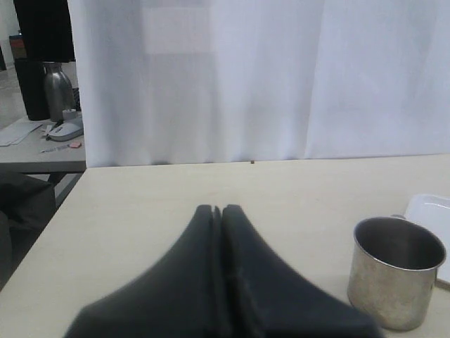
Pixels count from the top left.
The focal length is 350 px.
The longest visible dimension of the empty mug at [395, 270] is 10.3 cm.
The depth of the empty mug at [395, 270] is 31.6 cm.
